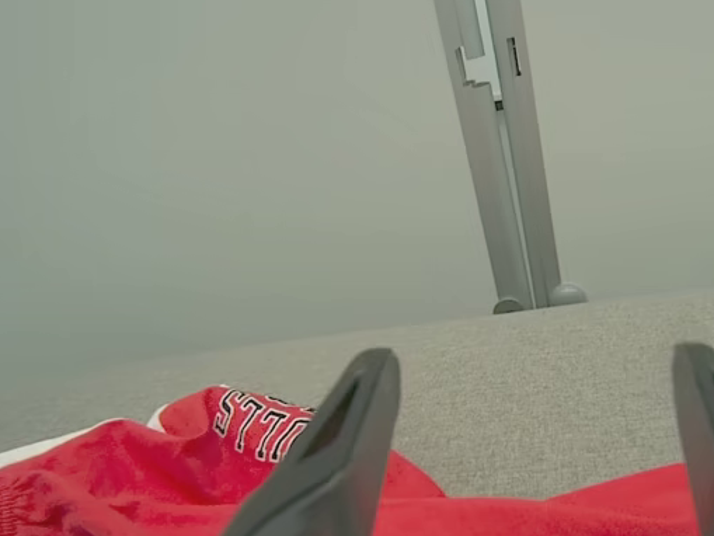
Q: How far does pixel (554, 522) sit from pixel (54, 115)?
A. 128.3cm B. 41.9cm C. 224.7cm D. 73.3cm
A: D.
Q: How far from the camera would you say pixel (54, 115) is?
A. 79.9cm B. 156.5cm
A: A.
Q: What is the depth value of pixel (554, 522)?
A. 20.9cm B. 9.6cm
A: A.
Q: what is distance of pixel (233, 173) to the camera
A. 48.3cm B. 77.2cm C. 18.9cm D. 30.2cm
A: B.
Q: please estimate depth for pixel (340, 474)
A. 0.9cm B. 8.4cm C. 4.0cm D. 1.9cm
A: B.
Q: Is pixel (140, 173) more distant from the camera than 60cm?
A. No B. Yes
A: B.
